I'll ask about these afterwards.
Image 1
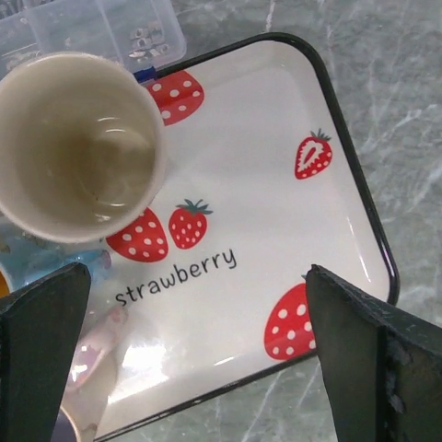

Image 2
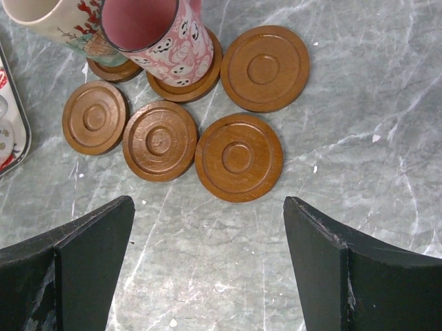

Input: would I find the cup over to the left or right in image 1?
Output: left
